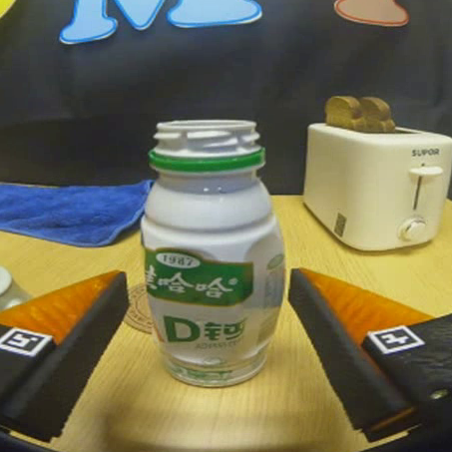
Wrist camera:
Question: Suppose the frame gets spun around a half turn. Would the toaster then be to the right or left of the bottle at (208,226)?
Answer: left

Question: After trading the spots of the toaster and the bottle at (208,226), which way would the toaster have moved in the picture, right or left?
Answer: left

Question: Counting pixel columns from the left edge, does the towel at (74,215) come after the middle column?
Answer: no

